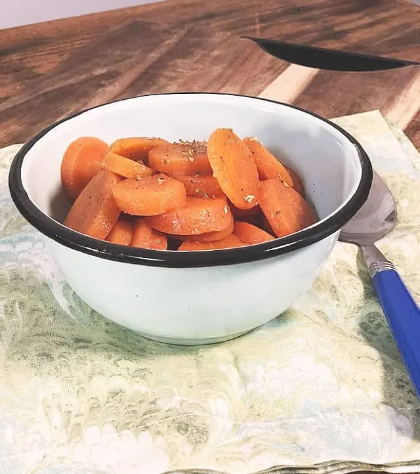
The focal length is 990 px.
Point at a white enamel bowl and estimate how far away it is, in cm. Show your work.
Position in the image: (195, 274)
Edge pixels: (38, 230), (363, 201)
Apparent size = √((363 − 38)² + (230 − 201)²) = 326 px
Real size ≈ 14.2 cm
Depth = focal length × real size / apparent size = 990 × 14.2 / 326 = 43.1 cm
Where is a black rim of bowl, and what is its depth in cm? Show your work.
Position in the image: (187, 257)
Edge pixels: (24, 215), (355, 213)
Apparent size = √((355 − 24)² + (215 − 213)²) = 331 px
Real size ≈ 13.3 cm
Depth = focal length × real size / apparent size = 990 × 13.3 / 331 = 39.8 cm
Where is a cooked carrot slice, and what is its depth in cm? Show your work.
Position in the image: (194, 217)
Edge pixels: (149, 225), (230, 212)
Apparent size = √((230 − 149)² + (225 − 212)²) = 82 px
Real size ≈ 3.6 cm
Depth = focal length × real size / apparent size = 990 × 3.6 / 82 = 43.5 cm
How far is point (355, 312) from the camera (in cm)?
47.6
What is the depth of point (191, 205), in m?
0.436
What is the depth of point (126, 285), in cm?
40.7
